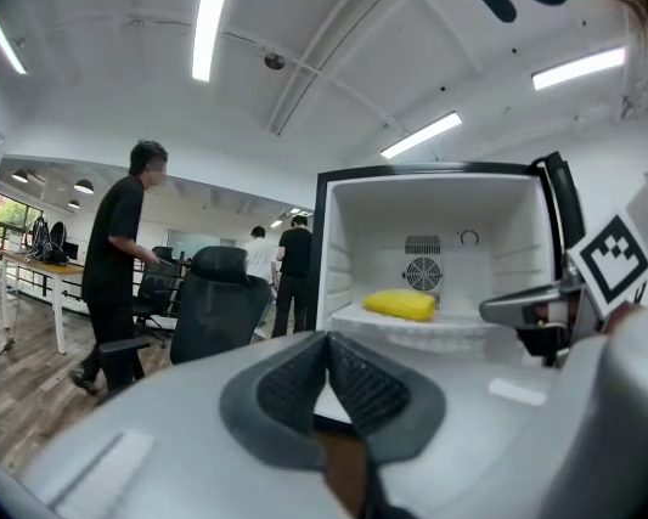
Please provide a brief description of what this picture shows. A gripper faces an open white compartment containing a yellow object, while several people and office chairs are visible in a bright room to the left.
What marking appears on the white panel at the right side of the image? The panel bears a black square outline enclosing a black and white checkered pattern.
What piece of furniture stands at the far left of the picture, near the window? A table with white legs
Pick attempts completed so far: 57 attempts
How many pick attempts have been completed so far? A total of 57 pick attempts have been completed so far.
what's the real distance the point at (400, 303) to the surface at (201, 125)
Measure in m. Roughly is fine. ~3.4 m
